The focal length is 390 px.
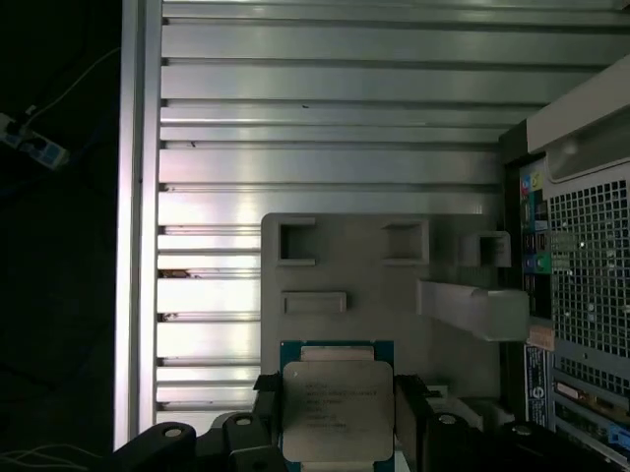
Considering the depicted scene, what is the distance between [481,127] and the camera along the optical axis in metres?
0.373

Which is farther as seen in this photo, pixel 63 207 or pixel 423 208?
pixel 63 207

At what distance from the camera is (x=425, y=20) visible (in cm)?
37.5

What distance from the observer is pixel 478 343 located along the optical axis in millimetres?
355

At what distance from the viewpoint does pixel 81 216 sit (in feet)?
3.747

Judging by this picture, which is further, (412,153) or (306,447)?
(412,153)

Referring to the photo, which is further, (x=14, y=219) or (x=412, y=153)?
(x=14, y=219)

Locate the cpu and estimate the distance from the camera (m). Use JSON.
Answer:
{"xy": [338, 423], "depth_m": 0.142}

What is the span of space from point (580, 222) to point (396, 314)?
0.526ft

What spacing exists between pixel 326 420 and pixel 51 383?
1295 mm

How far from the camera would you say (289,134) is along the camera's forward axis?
0.364 metres

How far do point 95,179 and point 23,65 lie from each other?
1.375 ft

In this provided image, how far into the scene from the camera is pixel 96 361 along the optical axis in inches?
44.19

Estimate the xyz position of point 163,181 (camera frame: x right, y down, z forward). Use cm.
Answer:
(-13.9, -5.5, 35.7)

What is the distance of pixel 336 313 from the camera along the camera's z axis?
1.141 feet

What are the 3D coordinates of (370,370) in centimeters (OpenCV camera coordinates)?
(2.1, 4.8, 14.4)

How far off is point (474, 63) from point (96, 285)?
44.89 inches

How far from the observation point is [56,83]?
116.6 cm
